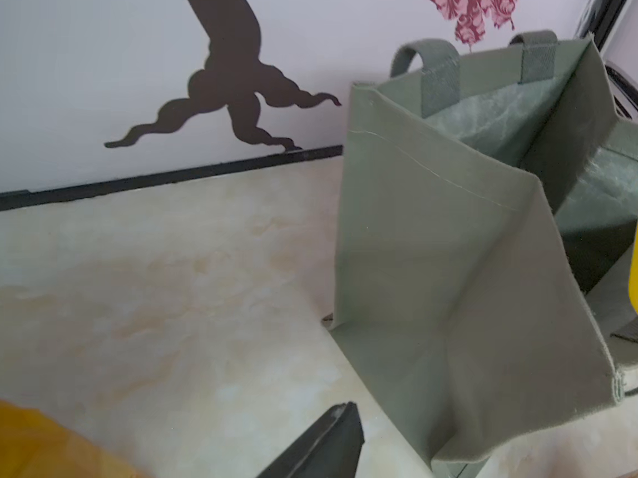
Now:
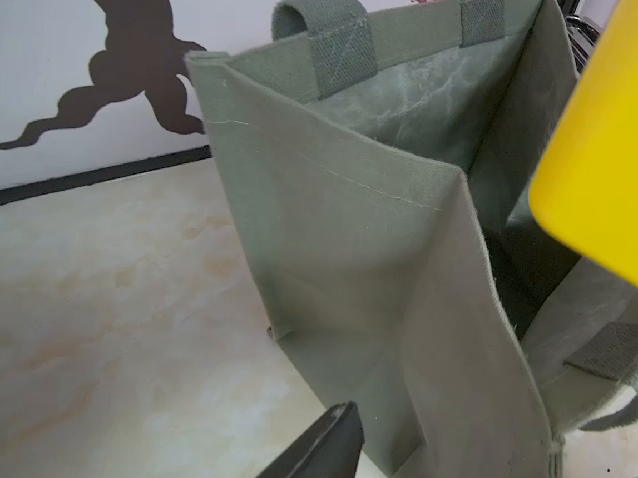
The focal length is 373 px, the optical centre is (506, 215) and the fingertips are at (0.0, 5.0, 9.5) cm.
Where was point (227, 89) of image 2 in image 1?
[371, 107]
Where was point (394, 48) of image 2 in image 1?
[472, 83]
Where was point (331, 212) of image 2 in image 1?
[425, 206]
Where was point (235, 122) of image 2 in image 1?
[368, 132]
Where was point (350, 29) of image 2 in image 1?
[446, 67]
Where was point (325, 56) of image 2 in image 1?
[429, 86]
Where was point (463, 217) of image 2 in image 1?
[539, 214]
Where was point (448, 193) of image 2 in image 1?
[525, 196]
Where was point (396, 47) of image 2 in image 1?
[474, 82]
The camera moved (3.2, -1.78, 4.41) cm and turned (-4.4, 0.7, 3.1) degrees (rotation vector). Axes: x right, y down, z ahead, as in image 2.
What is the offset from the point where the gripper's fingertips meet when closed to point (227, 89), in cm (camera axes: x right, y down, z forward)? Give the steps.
Same point in image 1: (371, 107)
Lens distortion: small
Without the rotation = (371, 107) rotated by (4.4, -0.7, -3.1) degrees = (356, 83)
Parallax in x = 356 - 227 = 129 px
Pixels from centre = 356 - 506 = -150 px
Depth = (focal length · move right - pixels from centre · move ahead) / parallax = (373 · 3.2 - (-150) · 4.41) / 129 = (1193.6 - (-661.5)) / 129 = 1855.1 / 129 = 14.4 cm
Right of the camera ≈ -10.8 cm
Down from the camera ≈ -4.5 cm
From the fingertips = (right, down, depth) - fingertips = (-10.8, -4.5, 14.4) - (0.0, 5.0, 9.5) = (-10.8, -9.5, 4.9) cm
Between the fingers? no
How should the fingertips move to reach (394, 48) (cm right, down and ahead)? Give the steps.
Same point in image 1: (472, 83)
Lens distortion: small
Without the rotation = (472, 83) rotated by (4.4, -0.7, -3.1) degrees = (458, 52)
Parallax in x = 458 - 394 = 64 px
Pixels from centre = 458 - 506 = -48 px
Depth = (focal length · move right - pixels from centre · move ahead) / parallax = (373 · 3.2 - (-48) · 4.41) / 64 = (1193.6 - (-211.68)) / 64 = 1405.28 / 64 = 22.0 cm
Right of the camera ≈ -6.6 cm
Down from the camera ≈ -9.2 cm
From the fingertips = (right, down, depth) - fingertips = (-6.6, -9.2, 22.0) - (0.0, 5.0, 9.5) = (-6.6, -14.2, 12.5) cm
Between the fingers? no
